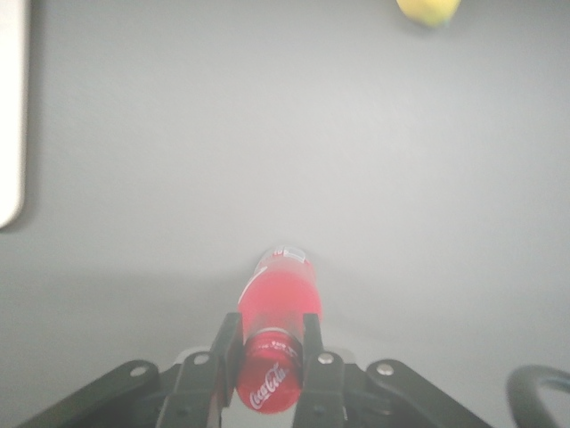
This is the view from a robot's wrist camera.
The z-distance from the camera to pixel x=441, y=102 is thirty-two centimetres.
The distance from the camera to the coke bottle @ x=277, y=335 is fourteen centimetres.
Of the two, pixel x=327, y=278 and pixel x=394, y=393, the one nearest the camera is pixel x=394, y=393.
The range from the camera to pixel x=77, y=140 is thirty-two centimetres.
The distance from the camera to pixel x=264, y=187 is thirty-two centimetres.
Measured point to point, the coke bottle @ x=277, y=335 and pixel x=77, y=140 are twenty-nine centimetres apart.
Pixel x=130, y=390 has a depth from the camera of ten centimetres.
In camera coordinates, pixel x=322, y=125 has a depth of thirty-two centimetres.
